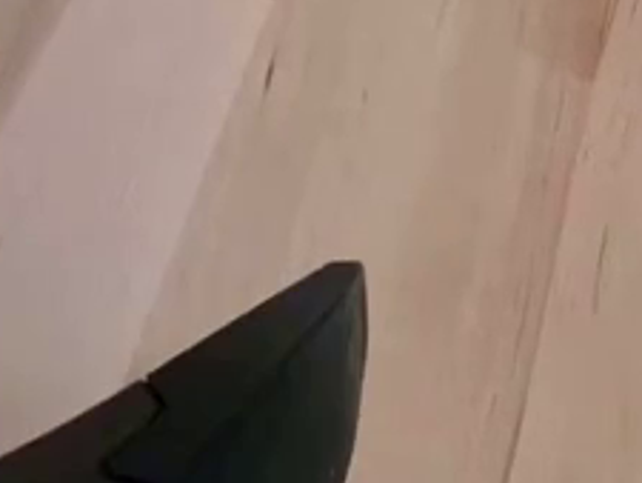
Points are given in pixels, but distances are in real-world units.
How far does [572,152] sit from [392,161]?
0.055 metres

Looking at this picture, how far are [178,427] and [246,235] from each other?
152mm

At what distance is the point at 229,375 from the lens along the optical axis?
81mm

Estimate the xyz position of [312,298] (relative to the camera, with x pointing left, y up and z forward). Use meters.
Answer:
(0.000, -0.006, 0.099)

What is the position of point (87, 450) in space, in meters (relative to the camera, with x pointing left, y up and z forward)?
(0.015, -0.014, 0.071)

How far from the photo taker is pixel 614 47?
26.9 cm

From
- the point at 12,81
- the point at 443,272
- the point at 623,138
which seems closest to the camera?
the point at 12,81

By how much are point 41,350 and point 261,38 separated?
0.282ft

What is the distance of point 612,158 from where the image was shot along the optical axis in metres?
0.260

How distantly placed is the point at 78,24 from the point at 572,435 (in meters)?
0.155

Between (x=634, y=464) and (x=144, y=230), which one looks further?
(x=634, y=464)

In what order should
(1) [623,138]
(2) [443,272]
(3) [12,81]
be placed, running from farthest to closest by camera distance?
(1) [623,138]
(2) [443,272]
(3) [12,81]

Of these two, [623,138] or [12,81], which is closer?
[12,81]

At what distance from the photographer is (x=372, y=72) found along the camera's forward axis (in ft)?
0.794

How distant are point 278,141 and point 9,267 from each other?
2.47 inches

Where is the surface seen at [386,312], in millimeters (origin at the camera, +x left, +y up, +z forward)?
(-17, -17, 231)

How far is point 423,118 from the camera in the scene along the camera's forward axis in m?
0.244

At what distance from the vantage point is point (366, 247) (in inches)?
9.16

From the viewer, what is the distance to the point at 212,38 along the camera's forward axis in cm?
23.1

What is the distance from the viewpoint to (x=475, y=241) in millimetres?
241

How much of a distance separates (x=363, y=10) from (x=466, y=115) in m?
0.039

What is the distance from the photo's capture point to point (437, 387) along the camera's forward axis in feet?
0.757
